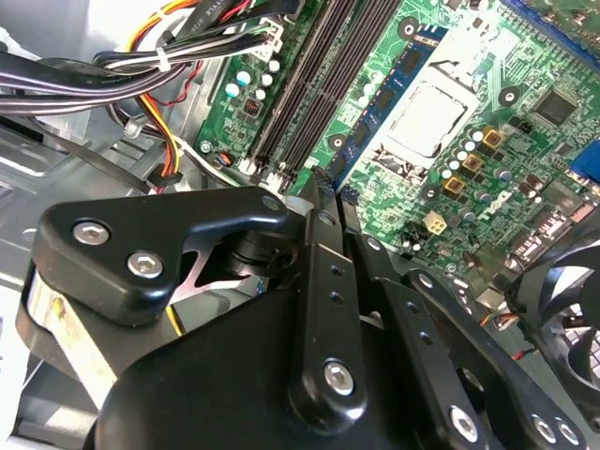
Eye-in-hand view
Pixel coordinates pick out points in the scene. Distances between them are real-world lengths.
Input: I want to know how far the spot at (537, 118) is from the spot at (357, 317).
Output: roughly 21.6 cm
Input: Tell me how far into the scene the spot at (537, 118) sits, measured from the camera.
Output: roughly 22.6 cm
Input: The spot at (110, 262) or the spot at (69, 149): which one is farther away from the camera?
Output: the spot at (69, 149)
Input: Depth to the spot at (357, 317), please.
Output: roughly 8.0 cm
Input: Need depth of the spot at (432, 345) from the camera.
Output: roughly 8.1 cm
